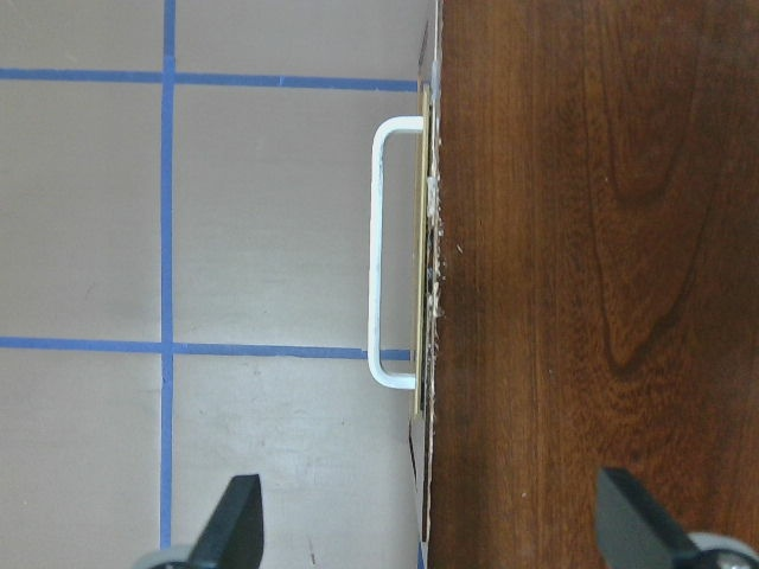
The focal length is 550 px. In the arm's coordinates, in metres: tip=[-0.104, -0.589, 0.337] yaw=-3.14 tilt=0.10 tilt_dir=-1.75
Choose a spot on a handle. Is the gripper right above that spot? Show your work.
Handle: pixel (412, 125)
Where the gripper would land: (400, 372)
Error right in the picture ~ 0.010 m
Error up in the picture ~ 0.152 m
Picture right, in the arm's axes = (cos(yaw), sin(yaw)) = (cos(-3.14), sin(-3.14)) = (-1.000, -0.002)
Picture up, in the arm's axes = (-sin(yaw), cos(yaw)) = (0.002, -1.000)
Move = error right * picture right + error up * picture up = 0.010 * (-1.000, -0.002) + 0.152 * (0.002, -1.000) = (-0.010, -0.152) m
Goal = tip + move = (-0.104, -0.589) + (-0.010, -0.152) = (-0.114, -0.741) m
Distance to move = sqrt((-0.010)**2 + (-0.152)**2) = 0.152 m
Lined up (within 0.02 m)? 0.152 >= 0.02, so no
